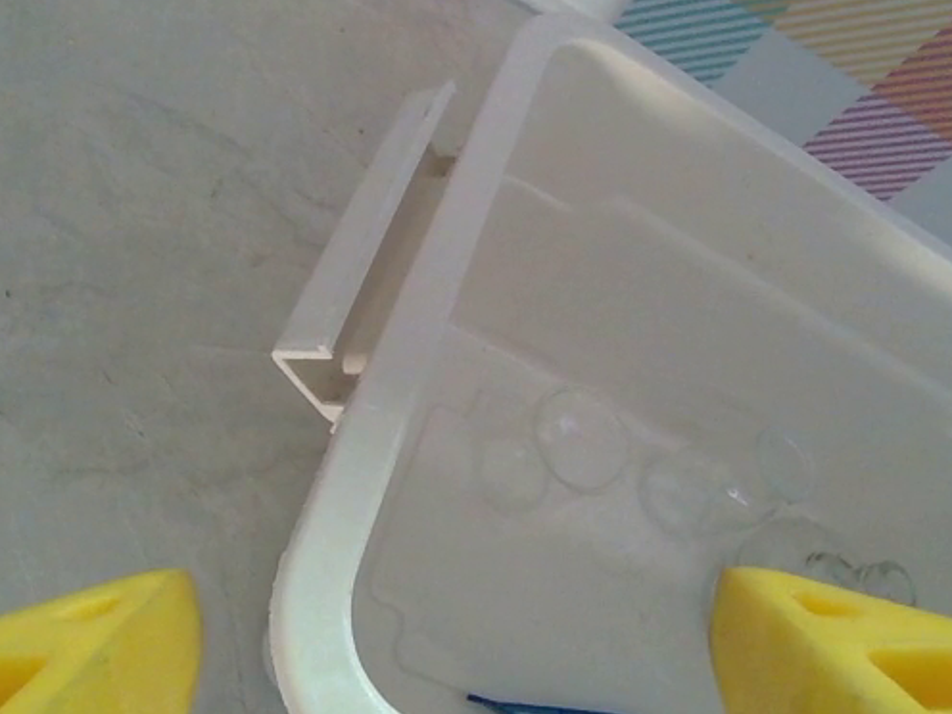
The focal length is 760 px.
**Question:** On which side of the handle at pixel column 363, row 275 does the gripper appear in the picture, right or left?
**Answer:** right

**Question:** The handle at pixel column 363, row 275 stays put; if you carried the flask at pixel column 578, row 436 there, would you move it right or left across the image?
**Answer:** left

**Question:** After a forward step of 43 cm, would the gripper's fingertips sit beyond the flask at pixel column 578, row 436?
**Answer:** yes

